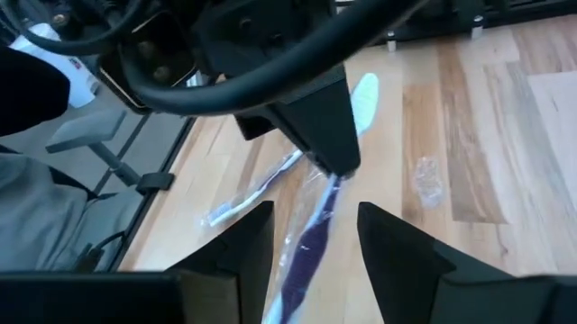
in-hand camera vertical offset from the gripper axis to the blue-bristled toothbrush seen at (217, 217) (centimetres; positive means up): -12.0
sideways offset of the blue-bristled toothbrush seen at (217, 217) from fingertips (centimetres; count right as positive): -9.2
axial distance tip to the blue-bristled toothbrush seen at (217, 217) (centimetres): 19.5
